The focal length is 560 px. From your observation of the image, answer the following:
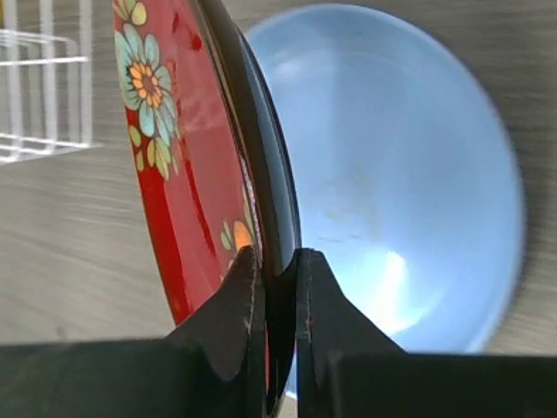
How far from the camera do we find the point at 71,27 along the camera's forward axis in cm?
44.0

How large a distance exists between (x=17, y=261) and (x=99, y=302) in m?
0.139

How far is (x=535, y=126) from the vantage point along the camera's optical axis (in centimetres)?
22.5

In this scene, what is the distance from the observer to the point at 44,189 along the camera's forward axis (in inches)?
19.48

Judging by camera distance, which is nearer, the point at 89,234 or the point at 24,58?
the point at 89,234

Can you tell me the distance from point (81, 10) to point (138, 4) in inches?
10.83

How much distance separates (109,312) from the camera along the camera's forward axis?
1.466 ft

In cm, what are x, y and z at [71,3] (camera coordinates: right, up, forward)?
(-16.4, 16.3, 43.8)

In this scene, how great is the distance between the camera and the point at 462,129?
0.233 meters

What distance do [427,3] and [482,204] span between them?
96mm

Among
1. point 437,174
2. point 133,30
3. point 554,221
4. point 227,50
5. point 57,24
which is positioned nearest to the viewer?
point 227,50

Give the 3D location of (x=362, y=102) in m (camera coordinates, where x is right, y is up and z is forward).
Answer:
(0.041, 0.052, 0.269)

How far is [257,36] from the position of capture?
28.1 cm

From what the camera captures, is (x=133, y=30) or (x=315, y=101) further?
(x=315, y=101)

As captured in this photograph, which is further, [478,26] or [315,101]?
[315,101]

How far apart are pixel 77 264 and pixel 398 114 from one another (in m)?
0.324

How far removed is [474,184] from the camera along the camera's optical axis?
23.5 cm

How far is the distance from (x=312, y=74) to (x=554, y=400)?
264 mm

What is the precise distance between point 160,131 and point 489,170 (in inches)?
5.23

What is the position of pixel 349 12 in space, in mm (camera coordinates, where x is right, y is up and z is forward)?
(32, 88, 245)

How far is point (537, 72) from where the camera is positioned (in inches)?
8.72

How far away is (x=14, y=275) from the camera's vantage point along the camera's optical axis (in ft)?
1.798

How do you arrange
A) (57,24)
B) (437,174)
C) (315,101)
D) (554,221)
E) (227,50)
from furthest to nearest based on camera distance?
(57,24)
(315,101)
(437,174)
(554,221)
(227,50)
